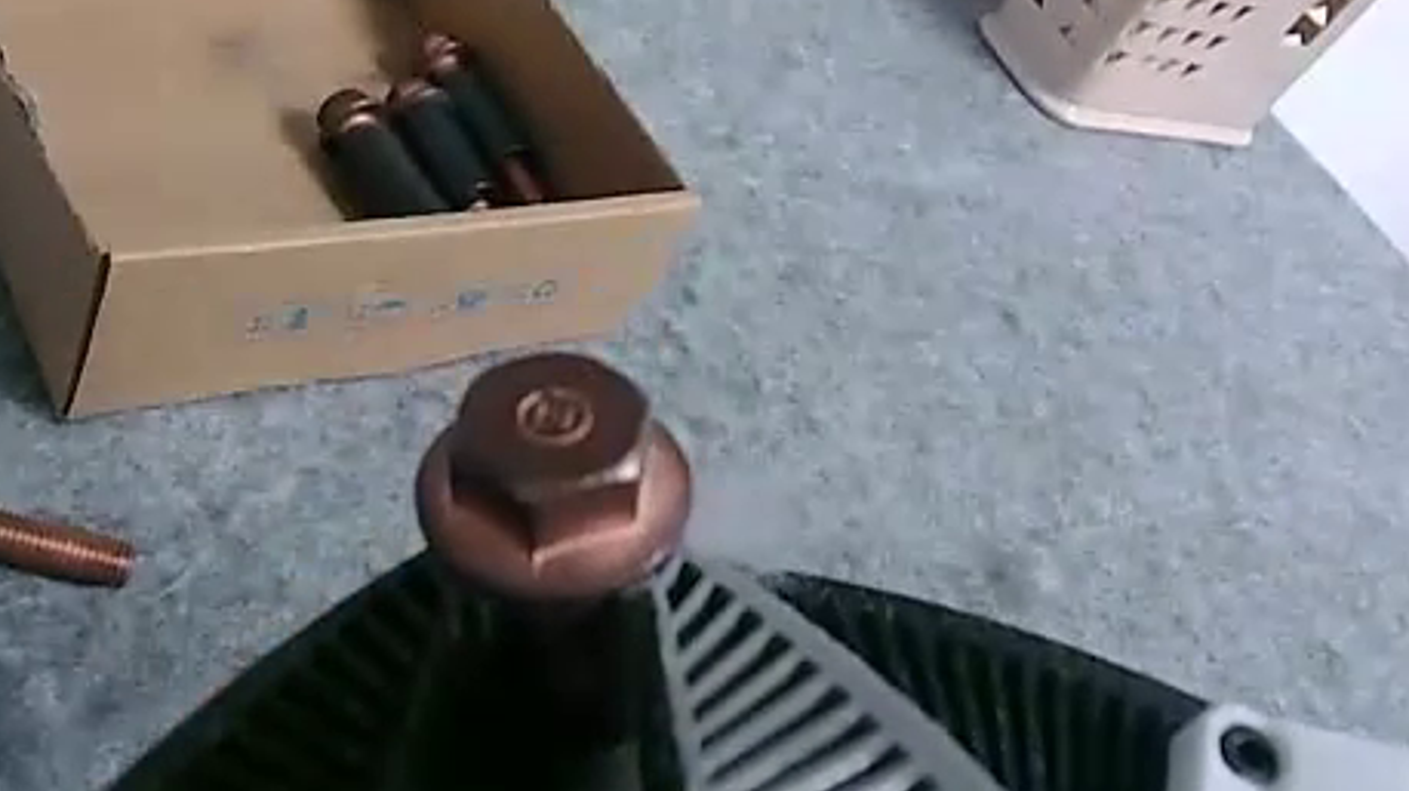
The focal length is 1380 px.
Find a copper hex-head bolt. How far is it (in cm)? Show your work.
Position in the image: (552, 487)
Opposite edges: (455, 420), (672, 561)
Size in pixels = √((672 − 455)² + (561 − 420)²) = 259 px
Real size ≈ 2.2 cm
Depth = focal length × real size / size in pixels = 1380 × 2.2 / 259 = 11.7 cm
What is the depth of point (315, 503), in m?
0.296
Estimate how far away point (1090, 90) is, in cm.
57.4
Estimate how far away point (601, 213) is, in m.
0.332
